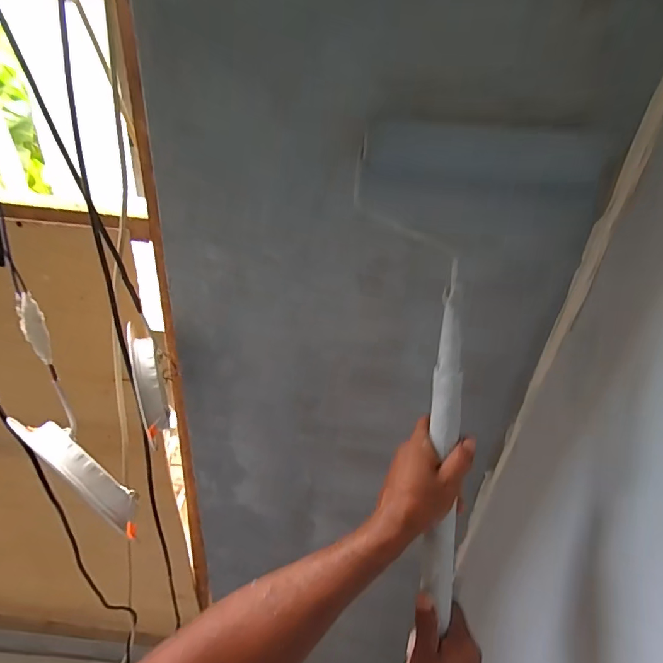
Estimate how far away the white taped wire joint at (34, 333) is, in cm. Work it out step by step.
Endpoints: (24, 291), (45, 365)
True span ≈ 6.2 cm
Span in pixels = √((45 - 24)² + (365 - 291)²) = 77 px
Focal length ≈ 410 px
Distance = focal length · true span / span in pixels = 410 · 6.2 / 77 = 33.0 cm
